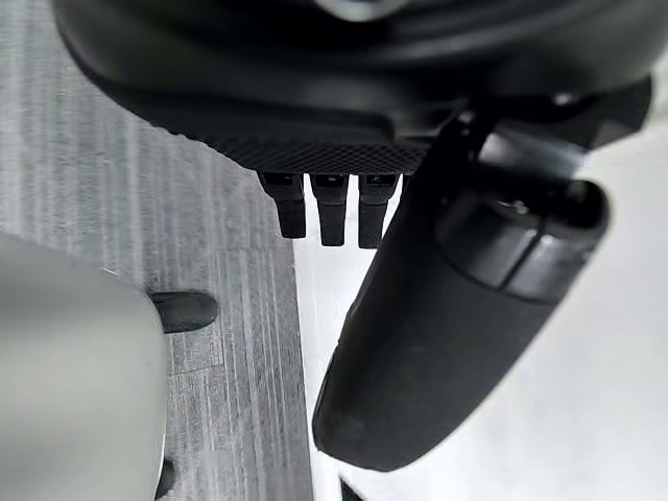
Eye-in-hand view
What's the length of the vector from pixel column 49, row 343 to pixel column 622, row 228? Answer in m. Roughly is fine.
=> 0.30
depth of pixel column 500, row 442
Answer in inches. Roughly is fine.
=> 10
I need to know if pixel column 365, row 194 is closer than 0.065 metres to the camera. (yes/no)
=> No
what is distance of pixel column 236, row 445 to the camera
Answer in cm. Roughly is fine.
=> 58
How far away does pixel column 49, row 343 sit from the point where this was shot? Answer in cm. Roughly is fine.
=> 13
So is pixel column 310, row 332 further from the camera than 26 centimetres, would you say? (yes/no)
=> Yes
